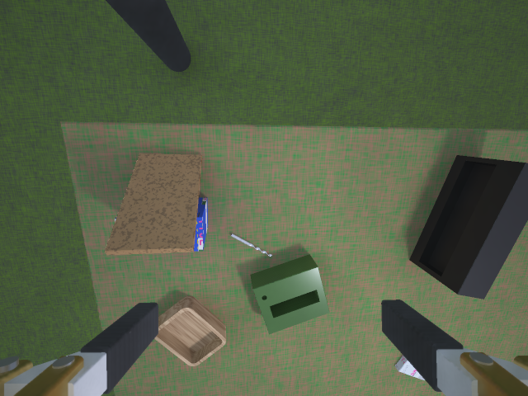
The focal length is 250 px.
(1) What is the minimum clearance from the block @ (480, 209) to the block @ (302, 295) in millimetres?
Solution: 132
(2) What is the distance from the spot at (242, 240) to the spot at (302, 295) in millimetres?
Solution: 109
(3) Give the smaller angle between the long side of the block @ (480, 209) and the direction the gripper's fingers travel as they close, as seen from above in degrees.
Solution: 73
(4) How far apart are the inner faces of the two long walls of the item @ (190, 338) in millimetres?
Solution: 49
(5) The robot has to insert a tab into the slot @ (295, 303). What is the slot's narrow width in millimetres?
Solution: 18
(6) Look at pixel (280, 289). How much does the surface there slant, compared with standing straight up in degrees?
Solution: 90
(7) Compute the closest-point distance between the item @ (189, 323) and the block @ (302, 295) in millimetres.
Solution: 53
